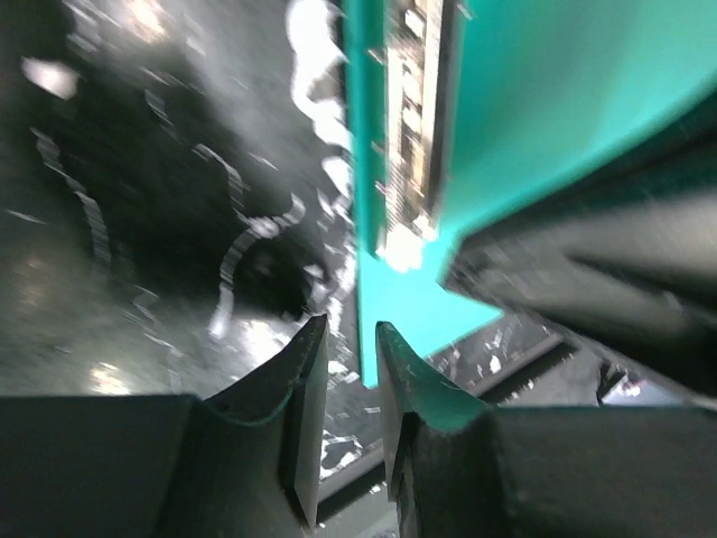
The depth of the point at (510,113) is 15.0 centimetres.
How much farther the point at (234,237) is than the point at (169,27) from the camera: 3.3 centimetres.
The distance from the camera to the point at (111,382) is 12.4 centimetres.
